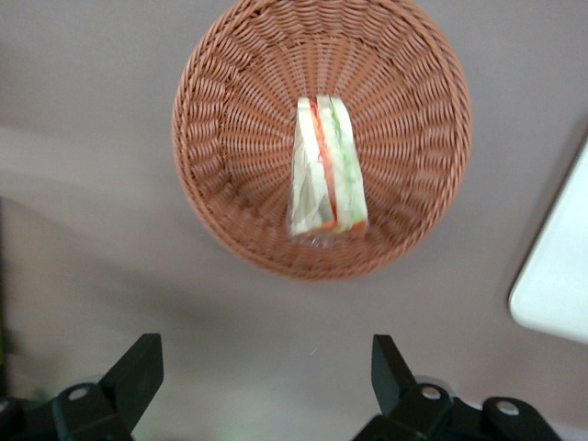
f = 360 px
Is the basket seen at (210, 184) located at the right of the gripper, in this picture? Yes or no?
Answer: No.
Is the sandwich seen at (326, 170) located at the right of the gripper, in this picture? Yes or no?
Answer: Yes.
Is the tray seen at (559, 286) located at the right of the gripper, in this picture? Yes or no?
Answer: Yes.
